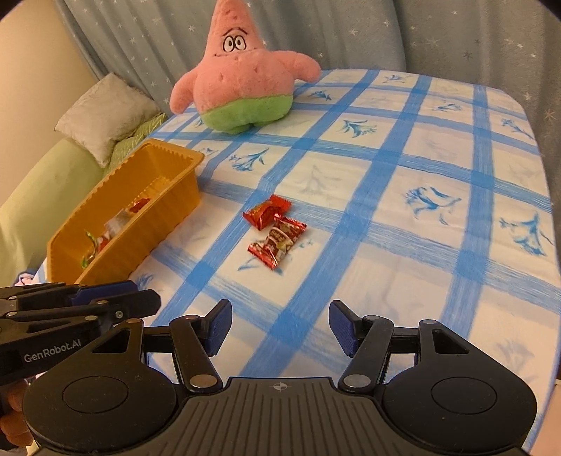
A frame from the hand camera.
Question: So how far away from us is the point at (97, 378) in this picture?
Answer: Its depth is about 4.8 cm.

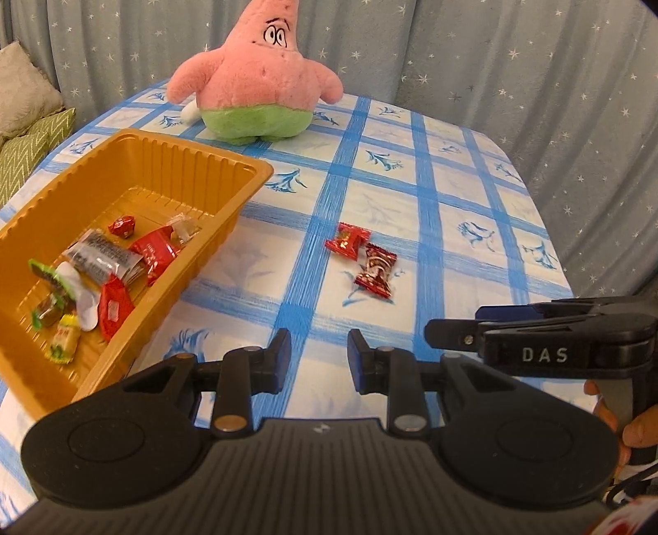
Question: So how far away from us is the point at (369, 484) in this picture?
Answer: Its depth is about 4.3 cm.

